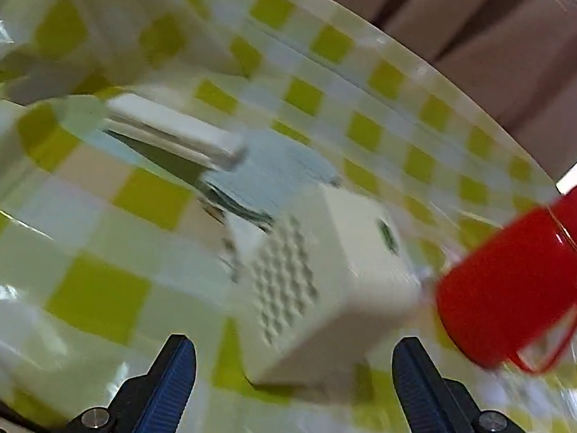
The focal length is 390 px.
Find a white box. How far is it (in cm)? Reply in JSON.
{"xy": [331, 283], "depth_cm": 18.7}
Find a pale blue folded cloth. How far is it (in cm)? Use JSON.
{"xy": [274, 182], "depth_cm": 32.4}
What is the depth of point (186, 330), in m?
0.24
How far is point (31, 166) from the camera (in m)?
0.25
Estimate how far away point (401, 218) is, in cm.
51.8
